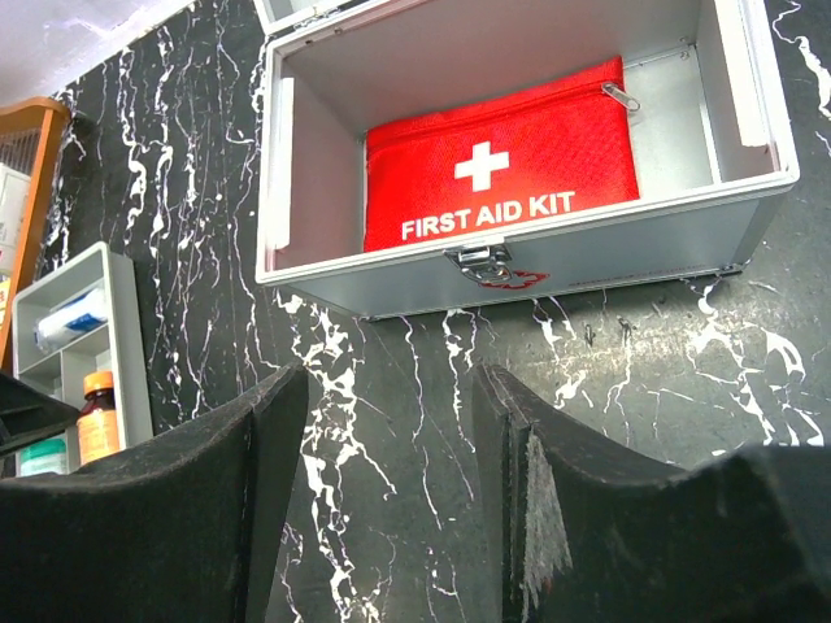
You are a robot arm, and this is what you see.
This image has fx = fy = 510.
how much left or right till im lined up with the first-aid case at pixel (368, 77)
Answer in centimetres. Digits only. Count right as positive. -2.0
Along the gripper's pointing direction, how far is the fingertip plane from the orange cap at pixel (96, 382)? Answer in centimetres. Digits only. 16.1
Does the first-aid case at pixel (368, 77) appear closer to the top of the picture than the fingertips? yes
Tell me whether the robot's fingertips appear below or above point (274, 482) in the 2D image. above
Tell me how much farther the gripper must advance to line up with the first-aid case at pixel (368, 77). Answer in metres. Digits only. 0.262
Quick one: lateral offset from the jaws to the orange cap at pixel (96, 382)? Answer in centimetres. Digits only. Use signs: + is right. -27.0
